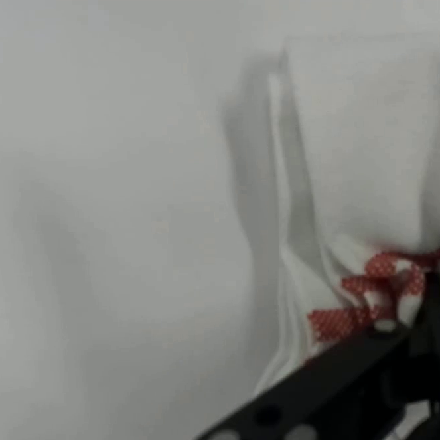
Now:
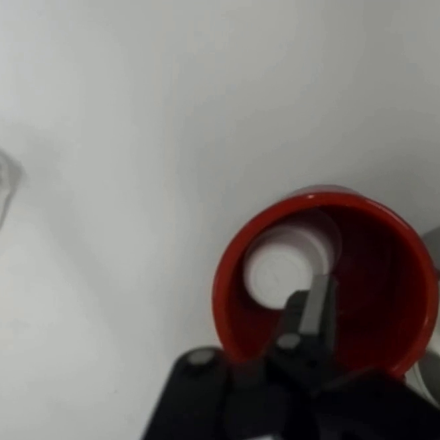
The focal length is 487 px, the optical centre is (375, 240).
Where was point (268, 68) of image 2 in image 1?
out of view
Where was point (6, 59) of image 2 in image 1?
out of view
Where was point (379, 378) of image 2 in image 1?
on the gripper
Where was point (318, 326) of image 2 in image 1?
on the gripper
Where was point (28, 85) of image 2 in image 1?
out of view
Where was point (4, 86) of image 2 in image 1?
out of view
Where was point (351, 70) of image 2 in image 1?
out of view
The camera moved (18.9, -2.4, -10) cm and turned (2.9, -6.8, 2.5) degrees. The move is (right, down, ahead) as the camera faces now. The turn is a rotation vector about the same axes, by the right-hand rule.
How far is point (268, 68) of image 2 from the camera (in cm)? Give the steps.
Same point in image 1: out of view, so can't triangulate
Depth ~ 25.2 cm
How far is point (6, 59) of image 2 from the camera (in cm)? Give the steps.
Same point in image 1: out of view, so can't triangulate
Depth ~ 24.0 cm
